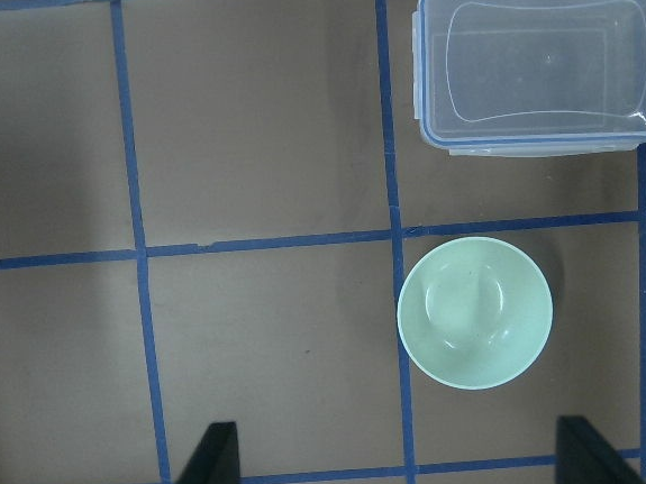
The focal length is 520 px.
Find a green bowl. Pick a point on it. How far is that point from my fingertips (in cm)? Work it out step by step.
Where the fingertips would meet: at (393, 432), depth ≈ 16.0 cm
Green bowl: at (476, 301), depth ≈ 49.7 cm
Ahead = object depth - fingertip depth = 49.7 - 16.0 = 33.7 cm
Right of the fingertips ≈ 10.4 cm
Down from the fingertips ≈ -0.3 cm
Total distance = √(ahead² + right² + down²) = √(33.7² + 10.4² + (-0.3)²) = 35.3 cm
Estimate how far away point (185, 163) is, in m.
0.49
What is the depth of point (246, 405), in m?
0.51
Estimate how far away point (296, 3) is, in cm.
47.1
